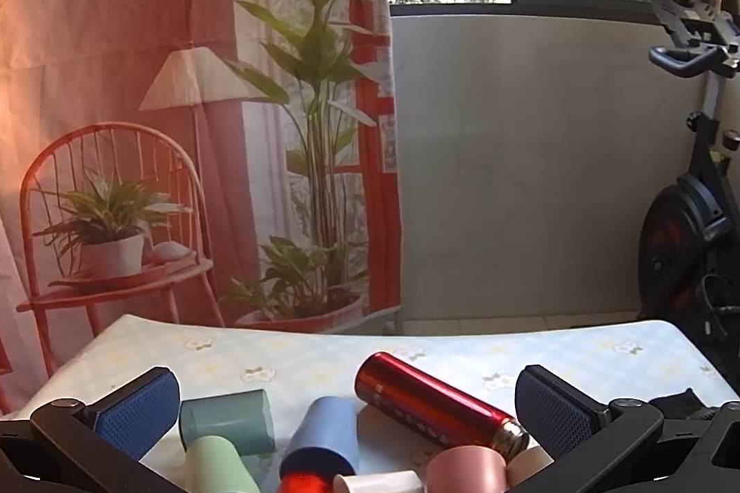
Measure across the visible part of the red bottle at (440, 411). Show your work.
Real size ≈ 5.9 cm
Edge pixels: (428, 437), (453, 387)
Size in pixels = √((453 − 428)² + (437 − 387)²) = 56 px
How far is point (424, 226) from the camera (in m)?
1.58
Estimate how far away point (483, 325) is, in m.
1.63
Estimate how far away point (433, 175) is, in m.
1.55
